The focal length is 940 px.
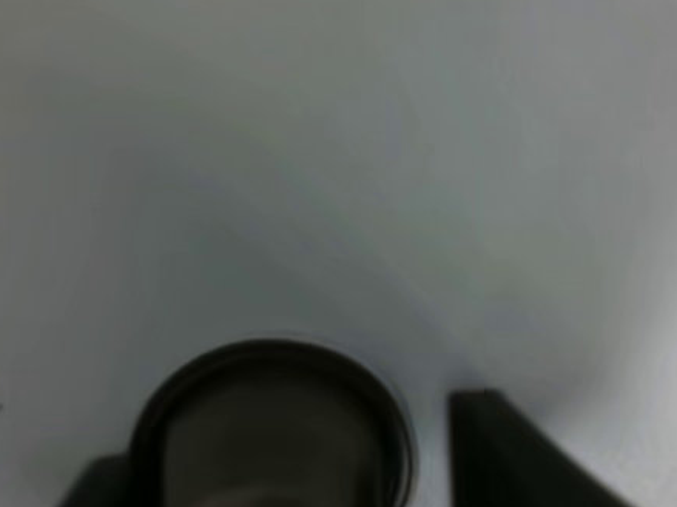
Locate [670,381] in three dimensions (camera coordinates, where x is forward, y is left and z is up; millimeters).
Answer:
(136, -48, -19)

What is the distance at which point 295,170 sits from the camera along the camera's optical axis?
0.132 meters

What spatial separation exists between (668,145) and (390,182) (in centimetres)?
3.9

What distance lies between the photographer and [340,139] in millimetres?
130

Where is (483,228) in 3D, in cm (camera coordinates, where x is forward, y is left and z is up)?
(13.2, -2.1, 0.3)

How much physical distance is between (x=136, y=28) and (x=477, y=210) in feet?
0.173

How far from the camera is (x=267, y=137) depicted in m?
0.131

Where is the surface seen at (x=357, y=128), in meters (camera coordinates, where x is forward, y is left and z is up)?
(0.130, -0.003, 0.017)

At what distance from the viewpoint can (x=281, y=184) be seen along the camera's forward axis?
132 millimetres

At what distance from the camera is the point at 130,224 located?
13.4 cm

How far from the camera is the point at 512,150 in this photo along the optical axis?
130mm

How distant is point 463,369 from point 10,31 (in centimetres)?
7.8

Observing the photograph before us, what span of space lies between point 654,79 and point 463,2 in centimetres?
2.8

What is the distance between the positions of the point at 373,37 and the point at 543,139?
2.7cm

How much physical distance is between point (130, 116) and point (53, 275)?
0.025 metres

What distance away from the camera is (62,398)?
14.0 centimetres

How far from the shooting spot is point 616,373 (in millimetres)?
136

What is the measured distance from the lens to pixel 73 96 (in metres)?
0.131
